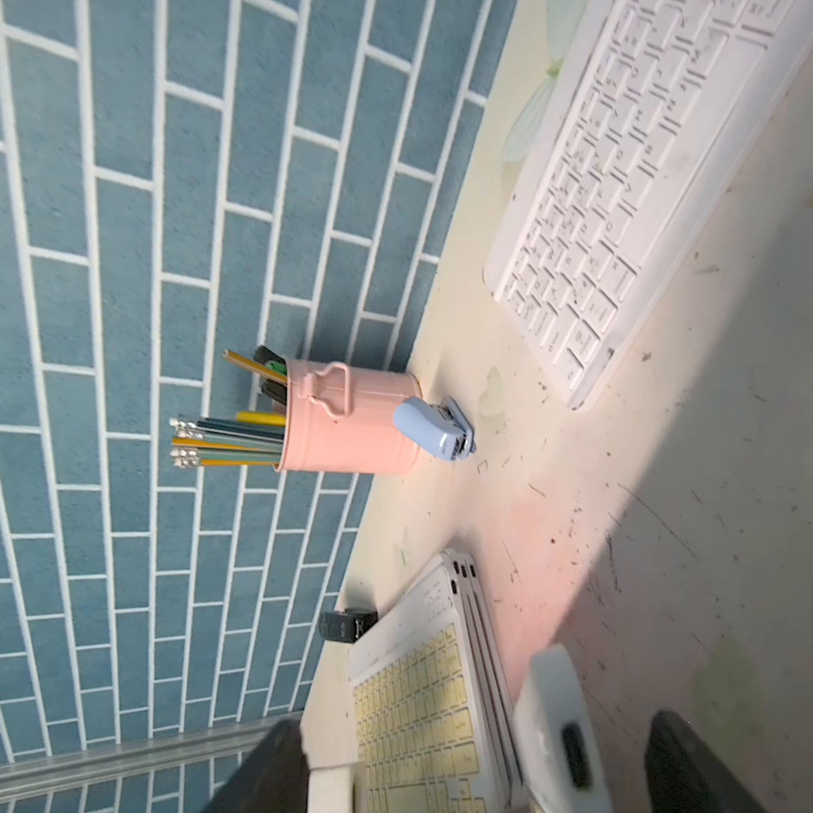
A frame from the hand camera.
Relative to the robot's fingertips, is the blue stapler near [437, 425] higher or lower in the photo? Higher
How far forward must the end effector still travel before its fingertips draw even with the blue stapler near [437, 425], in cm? 26.7 centimeters
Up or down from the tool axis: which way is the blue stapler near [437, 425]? Down
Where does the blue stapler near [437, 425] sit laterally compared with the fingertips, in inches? Left by 0.8 inches
